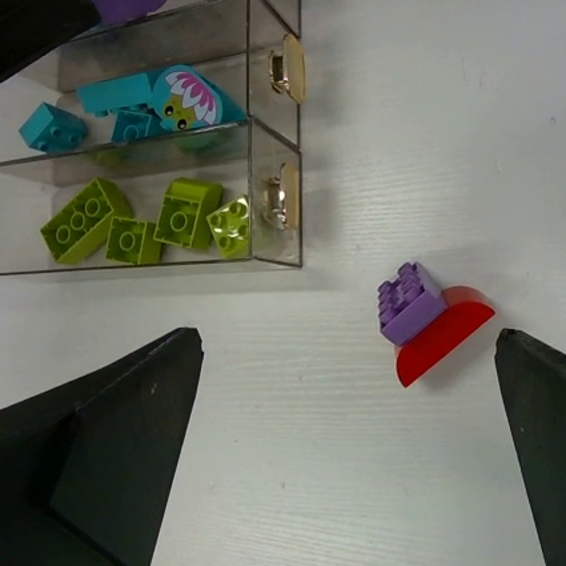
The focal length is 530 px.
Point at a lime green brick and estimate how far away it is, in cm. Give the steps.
Pixel: (76, 232)
Opposite edges: (52, 255), (120, 191)
Span in the image = √((120 − 52)² + (255 − 191)²) = 93 px
Real span ≈ 6.9 cm
Depth = focal length × real span ÷ span in the image = 530 × 6.9 ÷ 93 = 39.3 cm
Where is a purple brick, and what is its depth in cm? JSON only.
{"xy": [410, 302], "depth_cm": 25.9}
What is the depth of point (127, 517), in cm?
10.3
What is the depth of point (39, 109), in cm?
39.0
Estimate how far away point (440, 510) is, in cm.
29.7
